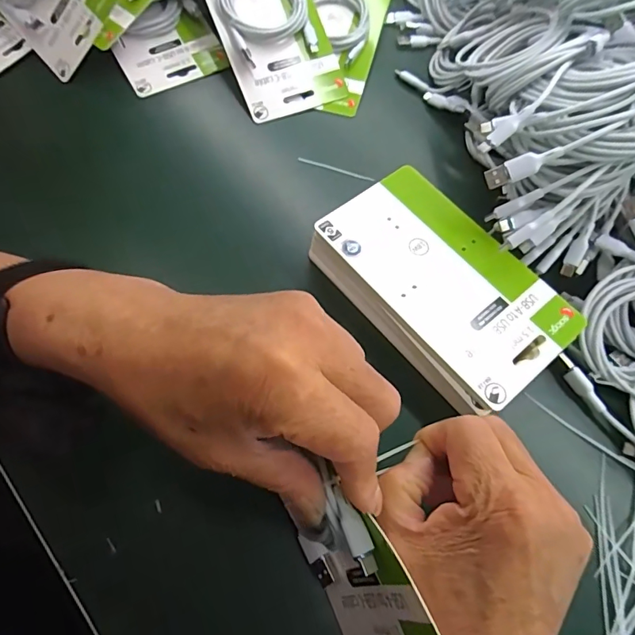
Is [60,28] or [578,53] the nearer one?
[578,53]

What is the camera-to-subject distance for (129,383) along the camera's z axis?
0.593 ft

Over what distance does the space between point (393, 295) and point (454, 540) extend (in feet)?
0.533

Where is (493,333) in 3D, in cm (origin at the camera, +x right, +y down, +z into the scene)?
(11.9, 1.1, 30.2)

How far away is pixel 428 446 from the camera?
24.4 centimetres

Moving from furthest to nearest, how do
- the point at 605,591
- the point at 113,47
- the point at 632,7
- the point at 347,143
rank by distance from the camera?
the point at 347,143
the point at 113,47
the point at 632,7
the point at 605,591

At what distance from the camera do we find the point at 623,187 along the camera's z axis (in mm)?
329

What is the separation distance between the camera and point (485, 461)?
0.667 feet

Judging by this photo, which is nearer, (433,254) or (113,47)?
(433,254)

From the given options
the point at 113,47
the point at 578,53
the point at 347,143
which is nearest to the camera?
the point at 578,53

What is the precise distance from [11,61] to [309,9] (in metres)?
0.301

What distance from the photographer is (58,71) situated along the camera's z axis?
0.438 meters

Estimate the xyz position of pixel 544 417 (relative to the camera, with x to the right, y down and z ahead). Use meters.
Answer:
(0.162, 0.071, 0.319)

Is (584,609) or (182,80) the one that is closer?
(584,609)

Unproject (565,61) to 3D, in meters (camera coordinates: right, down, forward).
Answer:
(0.166, -0.172, 0.300)

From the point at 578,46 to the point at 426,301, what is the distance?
0.644 feet

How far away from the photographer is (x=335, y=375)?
17.5cm

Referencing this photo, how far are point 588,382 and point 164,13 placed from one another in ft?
1.705

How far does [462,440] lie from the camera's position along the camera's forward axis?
214mm

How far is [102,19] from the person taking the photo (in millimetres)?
432

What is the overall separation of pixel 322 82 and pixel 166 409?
38.0 centimetres

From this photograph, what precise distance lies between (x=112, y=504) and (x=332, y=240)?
228 mm

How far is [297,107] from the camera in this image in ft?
1.436
